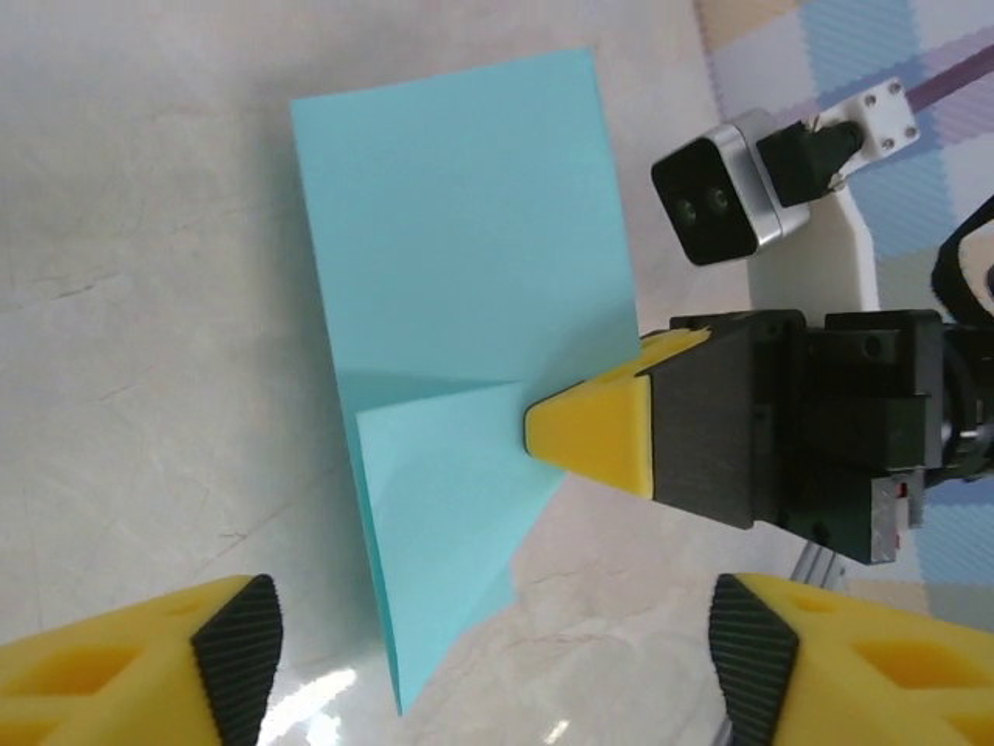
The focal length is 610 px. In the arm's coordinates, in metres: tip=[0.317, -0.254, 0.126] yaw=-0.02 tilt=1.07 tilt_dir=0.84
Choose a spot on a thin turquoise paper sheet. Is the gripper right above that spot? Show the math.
Thin turquoise paper sheet: at (463, 205)
Spot straight below the gripper: (174, 581)
Gap right in the picture ≈ 0.040 m
Gap up in the picture ≈ 0.104 m
Picture right, in the arm's axes = (cos(yaw), sin(yaw)) = (cos(-0.02), sin(-0.02)) = (1.000, -0.020)
Picture up, in the arm's axes = (-sin(yaw), cos(yaw)) = (0.020, 1.000)
Move = gap right × picture right + gap up × picture up = 0.040 × (1.000, -0.020) + 0.104 × (0.020, 1.000) = (0.042, 0.103) m
Goal = tip + move = (0.317, -0.254) + (0.042, 0.103) = (0.359, -0.151) m
Distance to move = √(0.042² + 0.103²) = 0.111 m
Lined up (within 0.02 m)? 0.111 ≥ 0.02, so no
